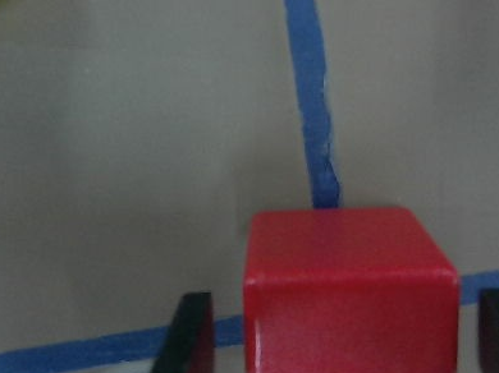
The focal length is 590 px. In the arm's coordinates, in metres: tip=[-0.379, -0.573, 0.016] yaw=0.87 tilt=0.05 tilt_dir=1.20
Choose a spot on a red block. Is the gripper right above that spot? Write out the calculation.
Red block: at (351, 288)
Going straight down, the gripper lands at: (342, 316)
Error right in the image ≈ -0.001 m
Error up in the image ≈ 0.018 m
Image right, in the arm's axes = (cos(yaw), sin(yaw)) = (cos(0.87), sin(0.87)) = (0.645, 0.764)
Image up, in the arm's axes = (-sin(yaw), cos(yaw)) = (-0.764, 0.645)
Move = error right × image right + error up × image up = -0.001 × (0.645, 0.764) + 0.018 × (-0.764, 0.645) = (-0.014, 0.011) m
Goal = tip + move = (-0.379, -0.573) + (-0.014, 0.011) = (-0.393, -0.562) m
Length of the move = √((-0.014)² + 0.011²) = 0.018 m
Lined up (within 0.02 m)? 0.018 < 0.02, so yes
